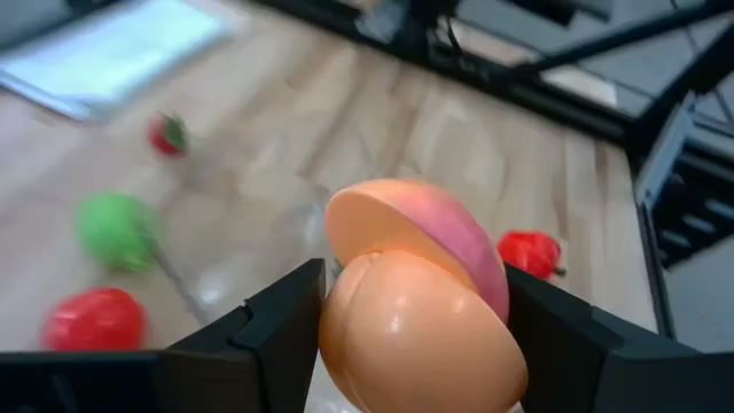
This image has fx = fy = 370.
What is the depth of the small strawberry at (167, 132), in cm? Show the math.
Real size ~ 3.6 cm
Opposite edges: (167, 116), (167, 154)
Size in pixels = 154 - 116 = 38 px
Depth = focal length * real size / size in pixels = 370 * 3.6 / 38 = 35.1 cm
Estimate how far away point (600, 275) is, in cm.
40.1
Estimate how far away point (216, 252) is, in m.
0.322
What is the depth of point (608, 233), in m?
0.441
